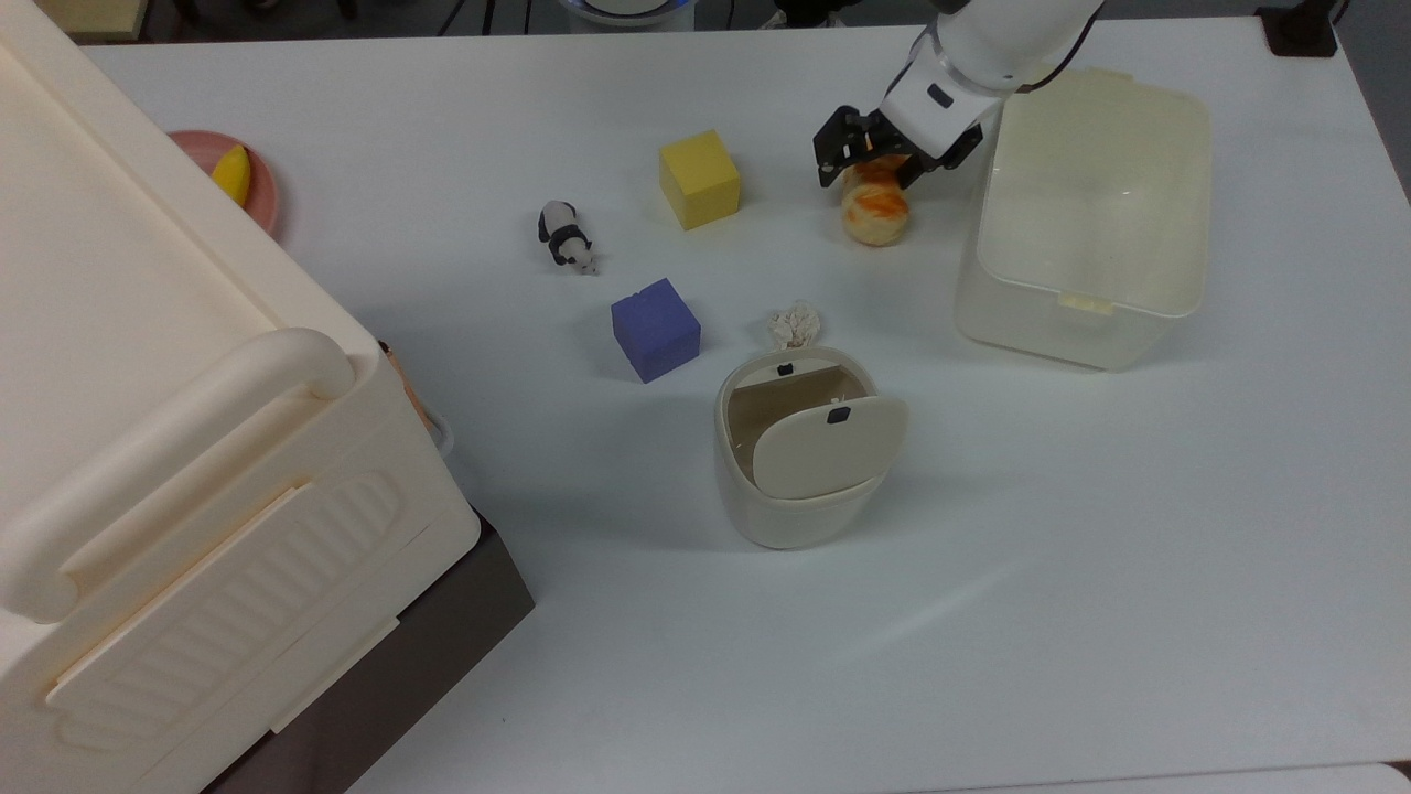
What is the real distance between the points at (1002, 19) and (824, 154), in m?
0.223
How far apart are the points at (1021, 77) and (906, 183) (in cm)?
22.1
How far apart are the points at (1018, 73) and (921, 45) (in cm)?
7.8
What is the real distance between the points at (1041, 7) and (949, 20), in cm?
8.2
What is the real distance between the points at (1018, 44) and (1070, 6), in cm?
4.7
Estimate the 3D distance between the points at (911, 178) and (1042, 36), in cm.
26.6
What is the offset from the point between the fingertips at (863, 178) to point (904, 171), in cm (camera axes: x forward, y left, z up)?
0.5, -4.1, 0.8
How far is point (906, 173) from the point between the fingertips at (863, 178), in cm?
4.3
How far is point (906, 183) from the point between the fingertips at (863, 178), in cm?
4.3
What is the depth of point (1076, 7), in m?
0.679
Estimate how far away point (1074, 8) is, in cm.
68.0
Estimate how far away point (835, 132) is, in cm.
87.6
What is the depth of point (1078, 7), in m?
0.680
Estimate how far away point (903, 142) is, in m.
0.878
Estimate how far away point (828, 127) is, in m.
0.884
